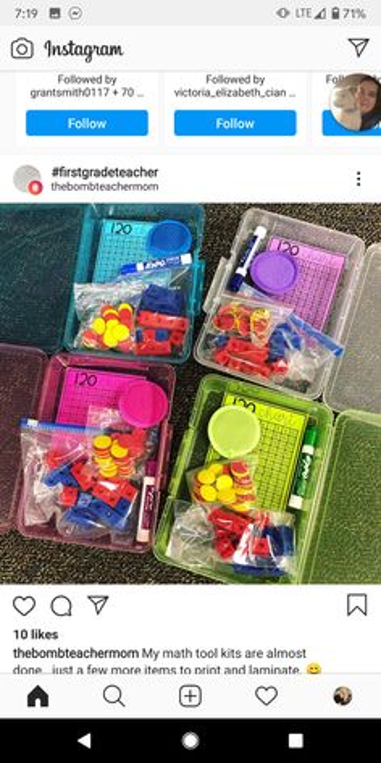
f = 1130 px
Measured across, the plastic storage container located at [309, 293] comes to 0.21 m.
The blue plastic container located at [115, 257] and the green marker located at [304, 469] sit about 0.41 m from each other.
The true length of the dry erase marker located at [147, 503], not its pixel size, is 0.11 m.
From the image, the width of the blue plastic container located at [115, 257] is estimated at 0.18 m.
